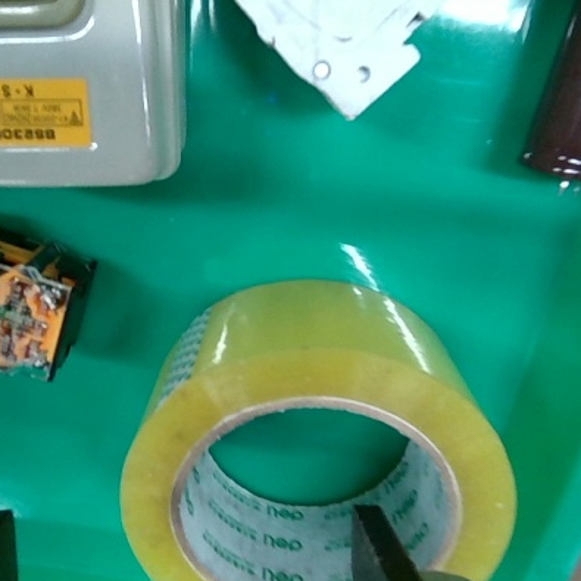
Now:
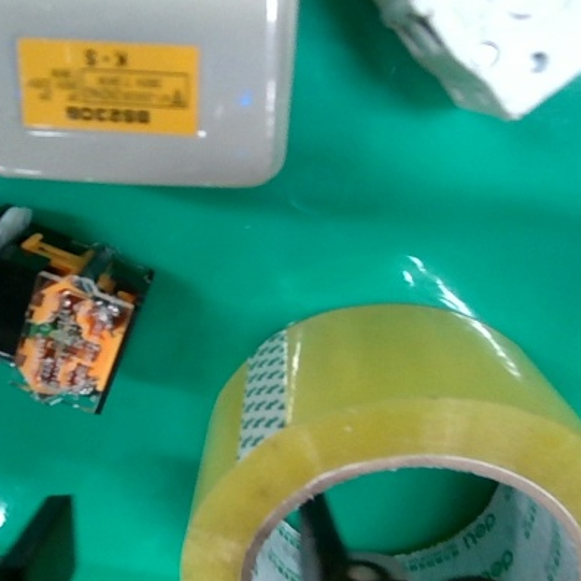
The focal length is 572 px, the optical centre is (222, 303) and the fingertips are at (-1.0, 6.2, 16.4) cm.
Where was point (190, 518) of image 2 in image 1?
[124, 461]
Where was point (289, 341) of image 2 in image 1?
[210, 315]
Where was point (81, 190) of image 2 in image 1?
[30, 195]
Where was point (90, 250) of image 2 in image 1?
[41, 246]
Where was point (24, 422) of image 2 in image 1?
out of view
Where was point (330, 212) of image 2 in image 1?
[239, 204]
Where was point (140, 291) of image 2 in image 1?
[80, 278]
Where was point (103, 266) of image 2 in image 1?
[51, 258]
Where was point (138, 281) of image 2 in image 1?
[80, 269]
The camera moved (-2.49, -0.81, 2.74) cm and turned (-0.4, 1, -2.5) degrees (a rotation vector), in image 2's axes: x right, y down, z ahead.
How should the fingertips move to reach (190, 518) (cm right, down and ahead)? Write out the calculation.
Match in image 1: (124, 461)
Lens distortion: small
Corrected for the turn = (124, 461) rotated by (0.4, -1, 2.5) degrees = (107, 453)
Disparity in x = 107 - 190 = -83 px
Pixels from centre = 107 - 222 = -115 px
Depth = (focal length * move right - pixels from centre * move ahead) / disparity = (572 * (-2.49) - (-115) * 2.74) / (-83) = (-1424.28 - (-315.1)) / (-83) = -1109.18 / (-83) = 13.4 cm
Right of the camera = (x - centre x) * depth / focal length = (190 - 222) * 13.4 / 572 = -0.7 cm
Down from the camera = (y - centre y) * depth / focal length = (518 - 303) * 13.4 / 572 = 5.0 cm
From the fingertips = (right, down, depth) - fingertips = (-0.7, 5.0, 13.4) - (-1.0, 6.2, 16.4) = (0.3, -1.2, -3.0) cm
If I closed now, would that point be between the fingertips? maybe
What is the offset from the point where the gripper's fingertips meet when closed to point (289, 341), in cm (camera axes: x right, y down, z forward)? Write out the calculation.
Match in image 1: (210, 315)
Lens distortion: small
Corrected for the turn = (210, 315) rotated by (0.4, -1, 2.5) degrees = (200, 310)
Disparity in x = 200 - 289 = -89 px
Pixels from centre = 200 - 222 = -22 px
Depth = (focal length * move right - pixels from centre * move ahead) / disparity = (572 * (-2.49) - (-22) * 2.74) / (-89) = (-1424.28 - (-60.28)) / (-89) = -1364 / (-89) = 15.3 cm
Right of the camera = (x - centre x) * depth / focal length = (289 - 222) * 15.3 / 572 = 1.8 cm
Down from the camera = (y - centre y) * depth / focal length = (341 - 303) * 15.3 / 572 = 1.0 cm
From the fingertips = (right, down, depth) - fingertips = (1.8, 1.0, 15.3) - (-1.0, 6.2, 16.4) = (2.8, -5.2, -1.1) cm
If I closed now, would that point be between the fingertips? no
